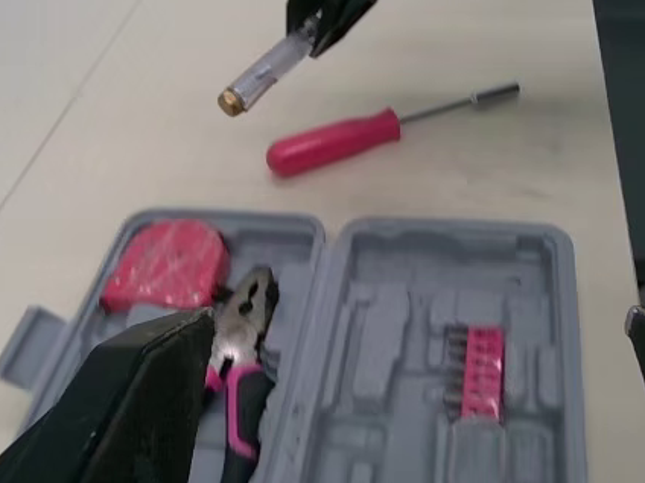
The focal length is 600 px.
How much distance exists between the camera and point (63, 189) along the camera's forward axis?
40.9cm

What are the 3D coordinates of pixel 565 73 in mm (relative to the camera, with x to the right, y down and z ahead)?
(167, -116, 404)

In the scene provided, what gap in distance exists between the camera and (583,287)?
295 millimetres

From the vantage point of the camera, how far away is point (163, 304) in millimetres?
312

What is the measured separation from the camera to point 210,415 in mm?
275

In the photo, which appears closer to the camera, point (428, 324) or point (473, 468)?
point (473, 468)

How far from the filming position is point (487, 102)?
1.304 feet

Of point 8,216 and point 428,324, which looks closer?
point 428,324

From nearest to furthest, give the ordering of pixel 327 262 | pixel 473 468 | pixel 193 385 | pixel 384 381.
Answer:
pixel 193 385 → pixel 473 468 → pixel 384 381 → pixel 327 262

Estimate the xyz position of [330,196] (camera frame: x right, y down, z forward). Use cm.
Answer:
(0.6, -2.7, 36.6)

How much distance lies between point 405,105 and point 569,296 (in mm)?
189

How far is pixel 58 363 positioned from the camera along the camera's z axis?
297mm

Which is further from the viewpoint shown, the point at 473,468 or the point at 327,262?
the point at 327,262

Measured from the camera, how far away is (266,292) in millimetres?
305

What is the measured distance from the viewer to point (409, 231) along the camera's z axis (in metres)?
0.312

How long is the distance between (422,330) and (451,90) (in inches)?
7.87

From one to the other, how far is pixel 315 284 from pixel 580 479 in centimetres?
15.0

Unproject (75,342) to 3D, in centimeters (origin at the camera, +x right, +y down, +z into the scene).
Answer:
(-12.2, 5.1, 30.5)

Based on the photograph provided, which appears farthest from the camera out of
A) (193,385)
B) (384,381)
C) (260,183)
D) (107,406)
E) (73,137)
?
(73,137)

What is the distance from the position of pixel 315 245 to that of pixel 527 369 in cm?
12.4

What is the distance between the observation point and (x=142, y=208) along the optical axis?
15.13 inches

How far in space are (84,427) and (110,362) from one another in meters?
0.012

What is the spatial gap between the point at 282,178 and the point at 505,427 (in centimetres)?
20.9
